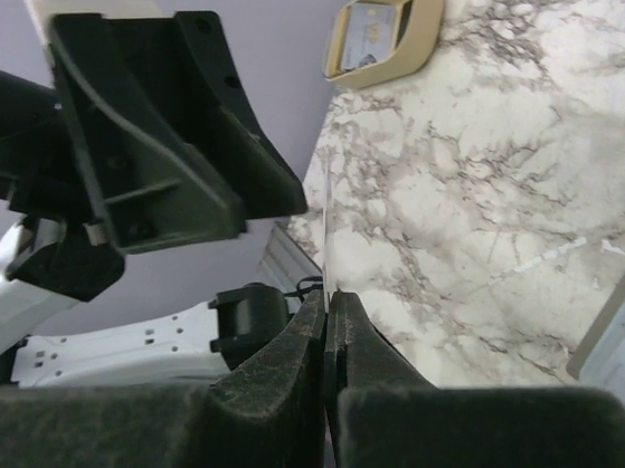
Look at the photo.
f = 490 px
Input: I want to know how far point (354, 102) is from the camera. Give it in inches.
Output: Approx. 25.5in
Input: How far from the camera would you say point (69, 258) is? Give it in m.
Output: Approx. 0.325m
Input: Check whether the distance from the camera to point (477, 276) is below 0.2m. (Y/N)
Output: N
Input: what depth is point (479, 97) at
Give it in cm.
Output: Approx. 43.9cm
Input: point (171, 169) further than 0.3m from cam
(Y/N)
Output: N
